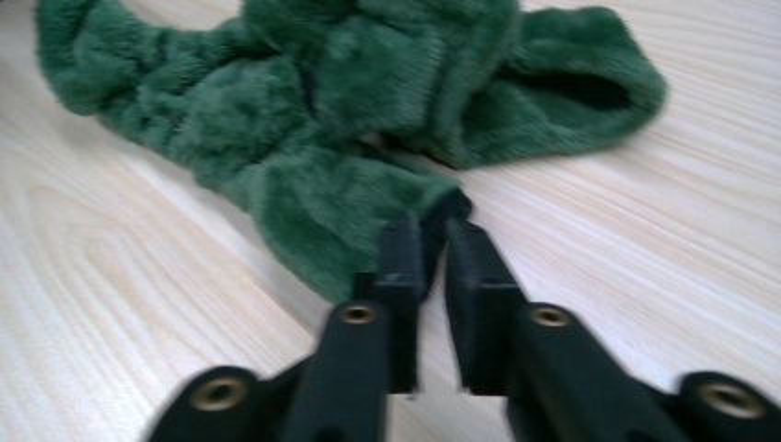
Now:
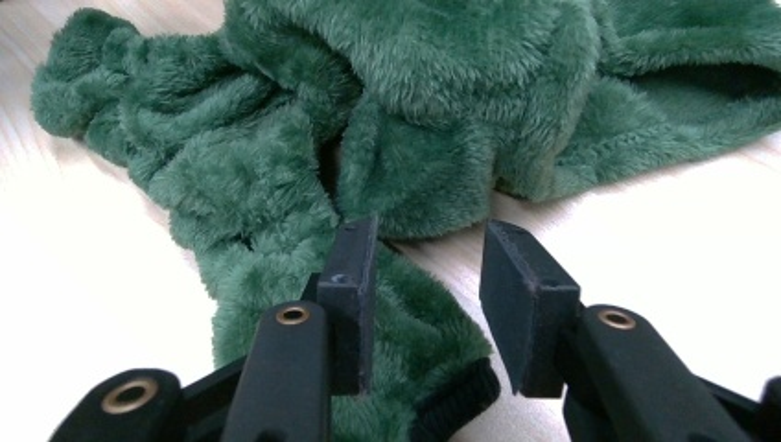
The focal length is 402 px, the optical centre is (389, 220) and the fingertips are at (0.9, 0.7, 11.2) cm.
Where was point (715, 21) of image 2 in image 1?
[584, 40]
